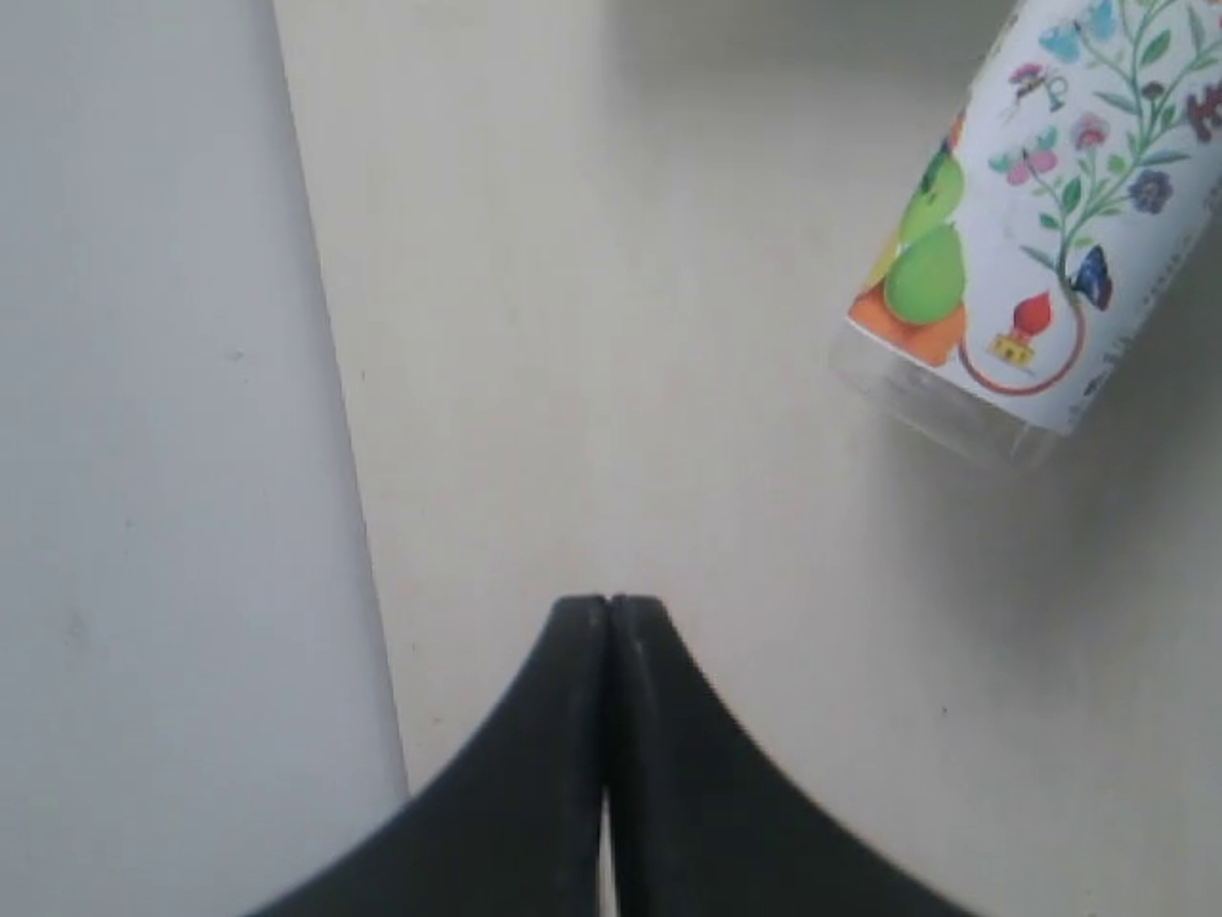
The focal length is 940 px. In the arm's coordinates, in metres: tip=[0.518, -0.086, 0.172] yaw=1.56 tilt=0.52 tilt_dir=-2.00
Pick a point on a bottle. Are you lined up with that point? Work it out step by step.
Bottle: at (1066, 195)
Going straight down, the gripper lands at: (909, 433)
Error right in the image ≈ 0.041 m
Error up in the image ≈ 0.066 m
Image right, in the arm's axes = (cos(yaw), sin(yaw)) = (cos(1.56), sin(1.56)) = (0.011, 1.000)
Image up, in the arm's axes = (-sin(yaw), cos(yaw)) = (-1.000, 0.011)
Move = error right × image right + error up × image up = 0.041 × (0.011, 1.000) + 0.066 × (-1.000, 0.011) = (-0.066, 0.042) m
New position = tip + move = (0.518, -0.086) + (-0.066, 0.042) = (0.452, -0.044) m
Distance to move = √((-0.066)² + 0.042²) = 0.078 m
Lined up (within 0.02 m)? 0.078 ≥ 0.02, so no
